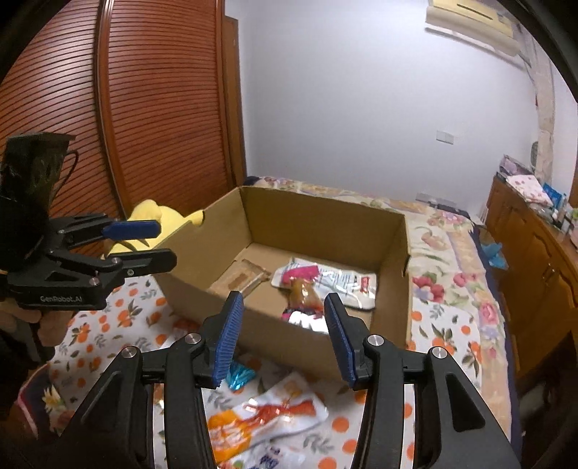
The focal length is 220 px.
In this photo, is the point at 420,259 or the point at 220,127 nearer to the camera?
the point at 420,259

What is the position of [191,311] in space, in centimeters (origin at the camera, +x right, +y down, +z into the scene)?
(-12.0, 9.5, 26.3)

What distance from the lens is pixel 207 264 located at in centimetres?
35.5

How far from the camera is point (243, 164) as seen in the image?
2.21 metres

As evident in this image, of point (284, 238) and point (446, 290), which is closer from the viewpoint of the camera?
point (284, 238)

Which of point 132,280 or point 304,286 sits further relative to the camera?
point 132,280

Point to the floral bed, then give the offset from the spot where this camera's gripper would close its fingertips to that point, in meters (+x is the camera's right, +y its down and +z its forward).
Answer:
(444, 245), offset (0.780, -0.004, 0.738)

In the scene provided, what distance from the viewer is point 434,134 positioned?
1.39 m

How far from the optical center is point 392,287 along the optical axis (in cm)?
25.7

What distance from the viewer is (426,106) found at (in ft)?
4.26

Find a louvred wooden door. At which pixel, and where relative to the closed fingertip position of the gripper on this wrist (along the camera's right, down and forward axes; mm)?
(145, 108), offset (-560, -566, 530)

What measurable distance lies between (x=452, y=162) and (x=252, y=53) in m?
2.11

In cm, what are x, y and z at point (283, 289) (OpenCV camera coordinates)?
(0.0, 8.2, 35.9)

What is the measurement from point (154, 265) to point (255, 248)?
31.2cm

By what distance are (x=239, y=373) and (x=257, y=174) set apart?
2338 mm

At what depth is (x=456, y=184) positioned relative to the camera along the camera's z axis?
151.1 centimetres

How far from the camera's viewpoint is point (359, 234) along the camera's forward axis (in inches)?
14.19

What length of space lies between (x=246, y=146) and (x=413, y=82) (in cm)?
179.0

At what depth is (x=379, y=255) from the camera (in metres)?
0.36

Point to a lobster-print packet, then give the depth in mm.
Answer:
[267, 415], 184 mm
